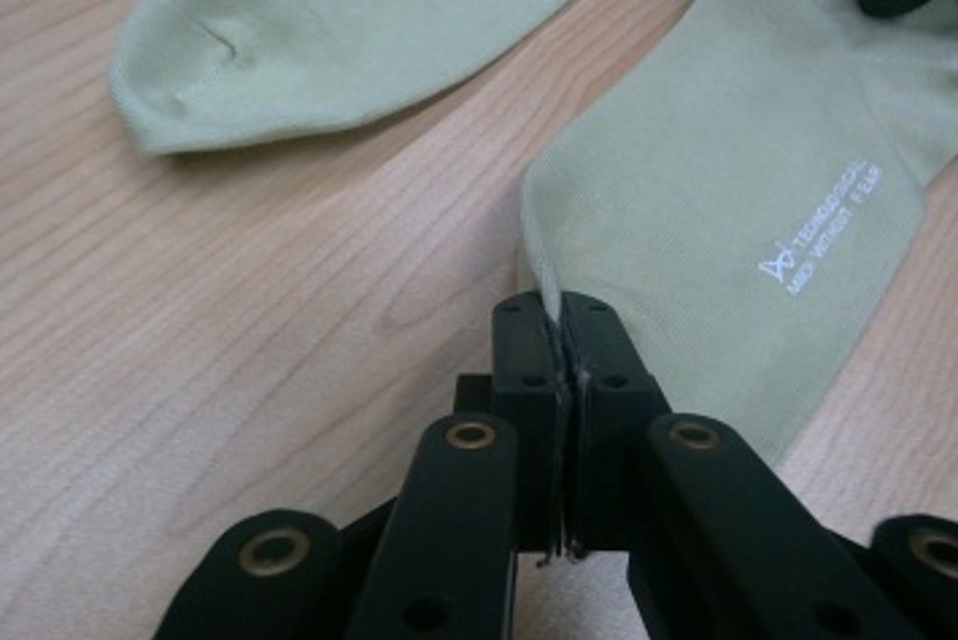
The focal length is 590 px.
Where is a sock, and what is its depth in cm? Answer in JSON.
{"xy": [721, 195], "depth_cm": 12.2}
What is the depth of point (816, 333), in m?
0.11
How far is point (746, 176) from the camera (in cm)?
12.6
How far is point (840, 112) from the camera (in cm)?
14.7
